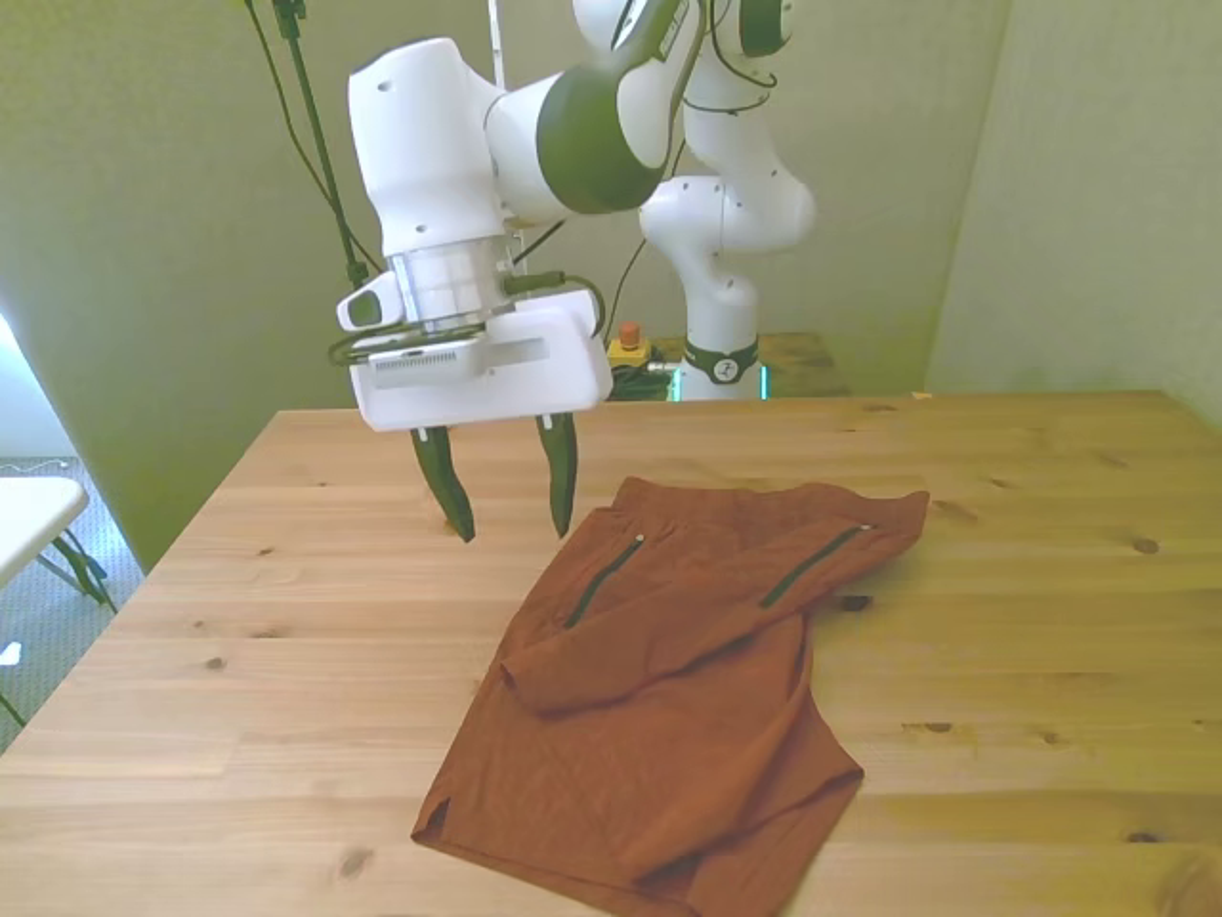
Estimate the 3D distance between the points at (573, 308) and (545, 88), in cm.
14.7
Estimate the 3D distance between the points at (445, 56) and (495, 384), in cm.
21.4
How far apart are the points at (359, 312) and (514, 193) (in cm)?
13.9
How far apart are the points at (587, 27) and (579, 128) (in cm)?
25.1
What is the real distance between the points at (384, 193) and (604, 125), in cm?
14.9
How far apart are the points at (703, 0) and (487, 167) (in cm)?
25.4
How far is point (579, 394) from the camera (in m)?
0.527
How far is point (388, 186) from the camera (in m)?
0.490
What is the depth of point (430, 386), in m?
0.559
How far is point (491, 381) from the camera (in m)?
0.543
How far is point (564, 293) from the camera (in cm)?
52.1
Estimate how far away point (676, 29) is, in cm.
56.1
